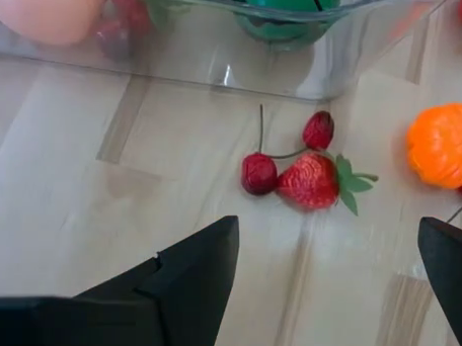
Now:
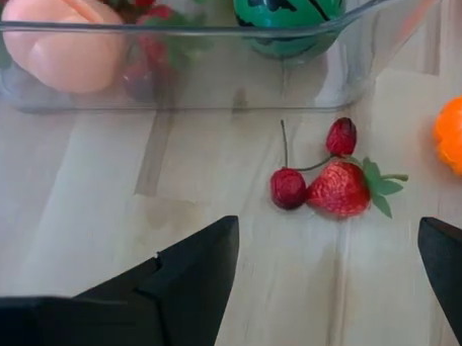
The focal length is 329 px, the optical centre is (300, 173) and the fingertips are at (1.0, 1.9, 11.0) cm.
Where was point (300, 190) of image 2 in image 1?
[271, 177]
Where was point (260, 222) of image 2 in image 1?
[227, 204]
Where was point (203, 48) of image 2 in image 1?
[190, 14]
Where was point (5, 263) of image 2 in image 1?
out of view
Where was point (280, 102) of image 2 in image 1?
[261, 86]
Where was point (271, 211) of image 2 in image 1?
[238, 195]
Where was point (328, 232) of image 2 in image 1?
[294, 222]
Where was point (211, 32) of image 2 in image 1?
[201, 1]
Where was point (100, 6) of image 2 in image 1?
out of view
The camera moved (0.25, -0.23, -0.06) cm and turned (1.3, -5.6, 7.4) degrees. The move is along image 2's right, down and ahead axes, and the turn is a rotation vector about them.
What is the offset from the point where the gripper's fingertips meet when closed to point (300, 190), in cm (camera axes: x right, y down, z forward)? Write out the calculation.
Same point in image 1: (271, 177)
Lens distortion: small
Corrected for the turn = (271, 177) rotated by (-1.3, 5.6, -7.4) degrees = (304, 186)
Disparity in x = 304 - 300 = 4 px, too small to triangulate
Depth by eye ≈ 18.3 cm
Right of the camera = (x - centre x) · depth / focal length = (300 - 300) · 18.3 / 329 = 0.0 cm
Down from the camera = (y - centre y) · depth / focal length = (190 - 173) · 18.3 / 329 = 0.9 cm
From the fingertips = (right, down, depth) - fingertips = (0.0, 0.9, 18.3) - (1.0, 1.9, 11.0) = (-1.0, -1.0, 7.3) cm
Is that point where the fingertips would close? no
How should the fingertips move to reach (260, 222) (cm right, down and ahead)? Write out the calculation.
Same point in image 1: (227, 204)
Lens distortion: small
Corrected for the turn = (227, 204) rotated by (-1.3, 5.6, -7.4) degrees = (265, 218)
Disparity in x = 265 - 260 = 5 px, too small to triangulate
Depth by eye ≈ 18.7 cm
Right of the camera = (x - centre x) · depth / focal length = (260 - 300) · 18.7 / 329 = -2.3 cm
Down from the camera = (y - centre y) · depth / focal length = (222 - 173) · 18.7 / 329 = 2.8 cm
From the fingertips = (right, down, depth) - fingertips = (-2.3, 2.8, 18.7) - (1.0, 1.9, 11.0) = (-3.3, 0.9, 7.7) cm
Is that point where the fingertips would close? no
